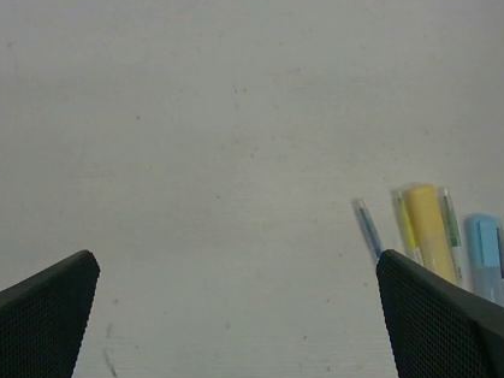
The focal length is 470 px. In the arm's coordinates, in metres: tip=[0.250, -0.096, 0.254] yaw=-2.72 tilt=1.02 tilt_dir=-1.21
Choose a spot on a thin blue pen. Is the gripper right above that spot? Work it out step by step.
Thin blue pen: pixel (361, 212)
Going straight down, the gripper lands at: (215, 287)
Offset right in the image: about 0.125 m
Offset up in the image: about 0.063 m
Image right, in the arm's axes = (cos(yaw), sin(yaw)) = (cos(-2.72), sin(-2.72)) = (-0.912, -0.409)
Image up, in the arm's axes = (-sin(yaw), cos(yaw)) = (0.409, -0.912)
Move = offset right * image right + offset up * image up = 0.125 * (-0.912, -0.409) + 0.063 * (0.409, -0.912) = (-0.088, -0.109) m
Goal = tip + move = (0.250, -0.096) + (-0.088, -0.109) = (0.162, -0.205) m
Distance to move = sqrt((-0.088)^2 + (-0.109)^2) = 0.140 m
Lined up (within 0.02 m)? 0.140 >= 0.02, so no
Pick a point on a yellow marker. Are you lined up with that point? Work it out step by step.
Yellow marker: pixel (422, 204)
Going straight down, the gripper lands at: (215, 287)
Offset right in the image: about 0.174 m
Offset up in the image: about 0.069 m
Image right, in the arm's axes = (cos(yaw), sin(yaw)) = (cos(-2.72), sin(-2.72)) = (-0.912, -0.409)
Image up, in the arm's axes = (-sin(yaw), cos(yaw)) = (0.409, -0.912)
Move = offset right * image right + offset up * image up = 0.174 * (-0.912, -0.409) + 0.069 * (0.409, -0.912) = (-0.130, -0.134) m
Goal = tip + move = (0.250, -0.096) + (-0.130, -0.134) = (0.120, -0.230) m
Distance to move = sqrt((-0.130)^2 + (-0.134)^2) = 0.187 m
Lined up (within 0.02 m)? 0.187 >= 0.02, so no
